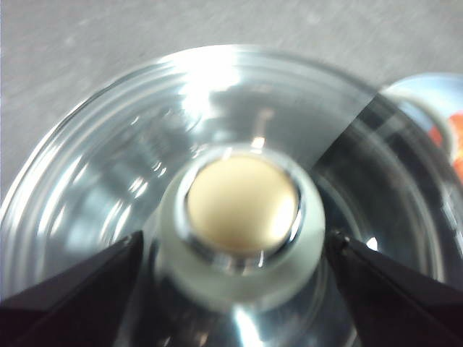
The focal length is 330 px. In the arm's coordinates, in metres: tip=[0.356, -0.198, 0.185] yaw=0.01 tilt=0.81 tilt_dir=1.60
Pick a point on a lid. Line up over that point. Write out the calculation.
Lid: pixel (317, 134)
Going straight down, the gripper lands at: (236, 240)
Error right in the picture ~ 0.052 m
Error up in the picture ~ 0.086 m
Picture right, in the arm's axes = (cos(yaw), sin(yaw)) = (cos(0.01), sin(0.01)) = (1.000, 0.010)
Picture up, in the arm's axes = (-sin(yaw), cos(yaw)) = (-0.010, 1.000)
Move = error right * picture right + error up * picture up = 0.052 * (1.000, 0.010) + 0.086 * (-0.010, 1.000) = (0.051, 0.087) m
New position = tip + move = (0.356, -0.198) + (0.051, 0.087) = (0.407, -0.111) m
Distance to move = sqrt(0.051**2 + 0.087**2) = 0.101 m
Lined up before moving (within 0.02 m)? 0.101 >= 0.02, so no
